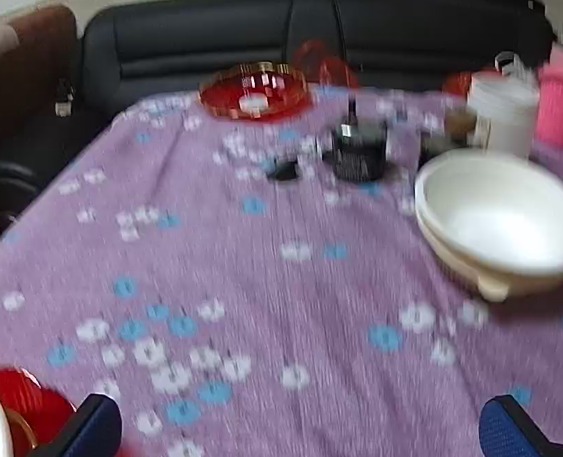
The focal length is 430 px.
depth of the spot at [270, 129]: 56.6 centimetres.
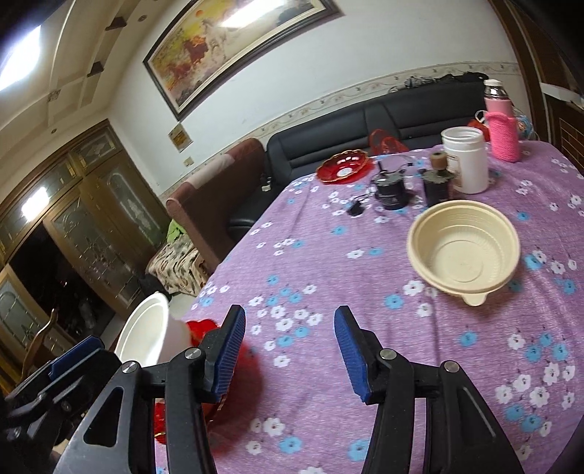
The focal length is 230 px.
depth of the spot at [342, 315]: 10.6 centimetres.
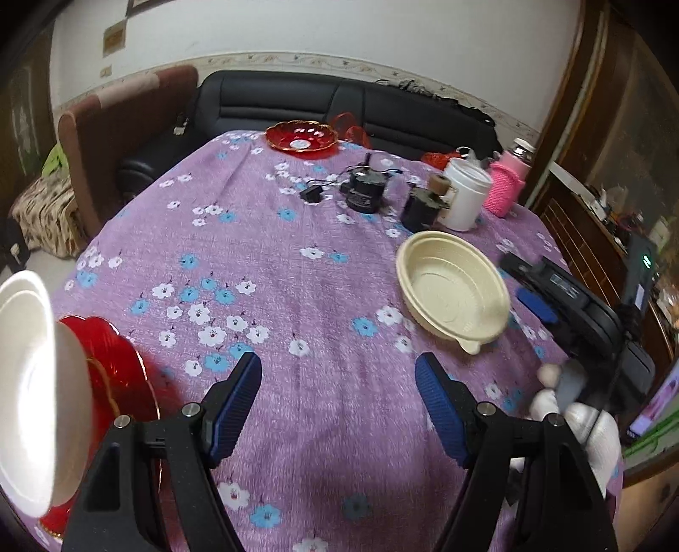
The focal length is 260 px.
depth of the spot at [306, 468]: 16.7 centimetres.
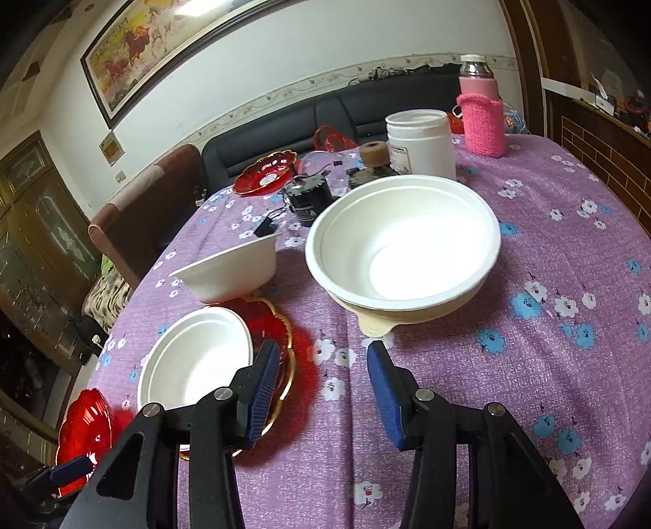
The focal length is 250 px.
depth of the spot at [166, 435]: 5.8 centimetres.
